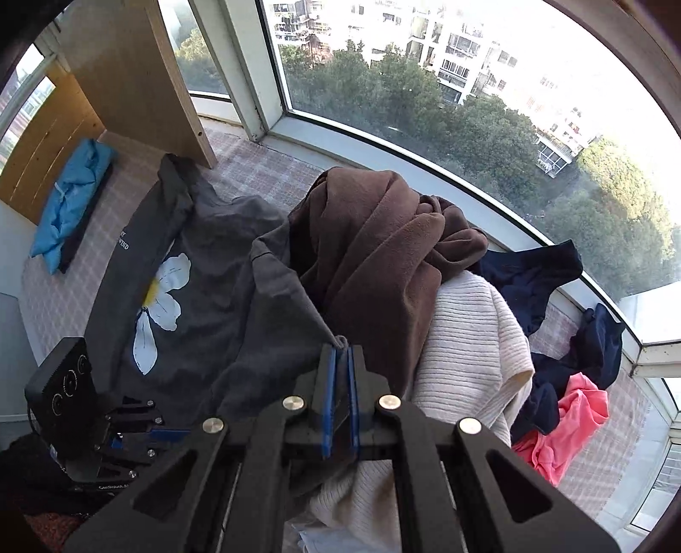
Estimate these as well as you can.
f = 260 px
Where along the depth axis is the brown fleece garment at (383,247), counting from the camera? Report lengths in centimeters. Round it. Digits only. 16
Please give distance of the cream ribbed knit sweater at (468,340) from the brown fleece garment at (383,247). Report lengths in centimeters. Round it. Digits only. 10
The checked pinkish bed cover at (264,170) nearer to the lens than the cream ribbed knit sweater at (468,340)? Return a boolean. False
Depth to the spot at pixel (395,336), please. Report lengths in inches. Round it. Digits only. 6
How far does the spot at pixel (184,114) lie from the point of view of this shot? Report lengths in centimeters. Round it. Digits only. 26
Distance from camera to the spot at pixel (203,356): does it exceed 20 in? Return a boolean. False
